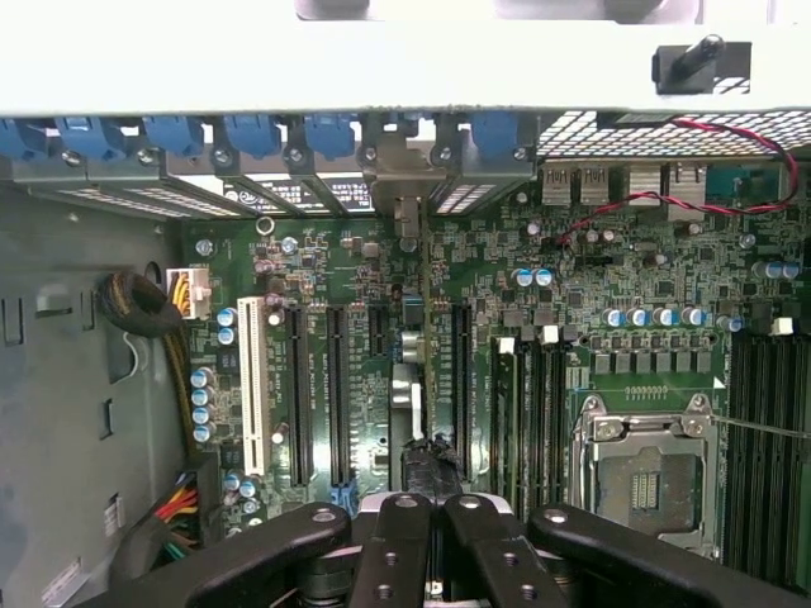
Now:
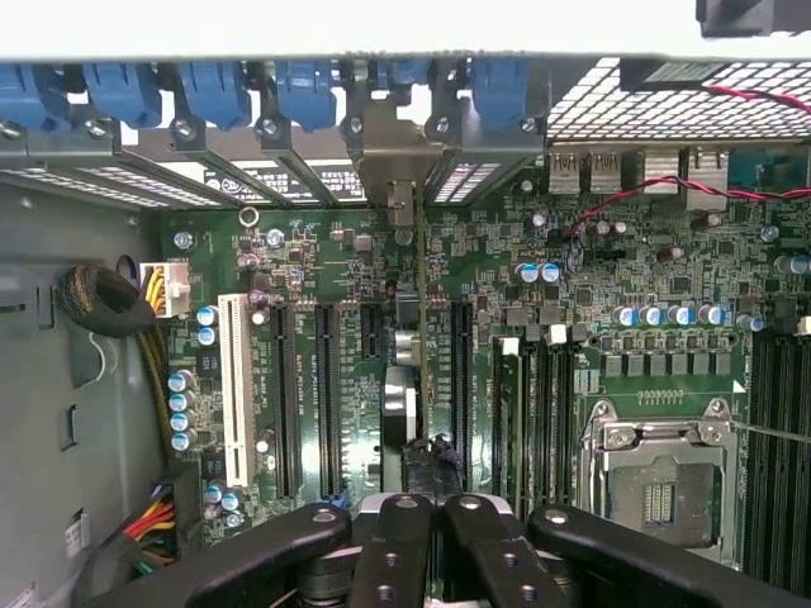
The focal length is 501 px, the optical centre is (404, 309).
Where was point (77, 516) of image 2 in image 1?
[113, 499]
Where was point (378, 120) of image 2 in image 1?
[389, 150]
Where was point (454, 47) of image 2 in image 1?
[456, 103]
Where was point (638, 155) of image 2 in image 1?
[623, 169]
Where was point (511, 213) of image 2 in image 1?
[507, 222]
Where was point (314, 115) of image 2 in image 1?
[336, 147]
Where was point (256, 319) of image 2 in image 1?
[272, 320]
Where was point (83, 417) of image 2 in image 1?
[117, 410]
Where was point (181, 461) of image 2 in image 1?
[202, 452]
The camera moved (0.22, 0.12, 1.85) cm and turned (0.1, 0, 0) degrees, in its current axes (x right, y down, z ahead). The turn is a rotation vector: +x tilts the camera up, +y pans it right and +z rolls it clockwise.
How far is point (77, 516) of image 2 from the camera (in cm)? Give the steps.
Match in image 1: (113, 499)
Lens distortion: small
Without the rotation = (113, 499) rotated by (-0.1, 0, 0) degrees = (113, 500)
Disparity in x = 113 − 77 = 36 px
Pixels from centre = 113 − 404 = -291 px
Depth = (focal length × move right − pixels from centre × move ahead) / disparity = (501 × 0.22 − (-291) × 1.85) / 36 = (110.22 − (-538.35)) / 36 = 648.57 / 36 = 18.0 cm
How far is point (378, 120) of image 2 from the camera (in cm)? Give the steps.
Match in image 1: (389, 150)
Lens distortion: small
Without the rotation = (389, 150) rotated by (-0.1, 0, 0) degrees = (389, 151)
Disparity in y = 151 − 120 = 31 px
Pixels from centre = 151 − 309 = -158 px
Depth = (focal length × move down − pixels from centre × move ahead) / disparity = (501 × 0.12 − (-158) × 1.85) / 31 = (60.12 − (-292.3)) / 31 = 352.42 / 31 = 11.4 cm
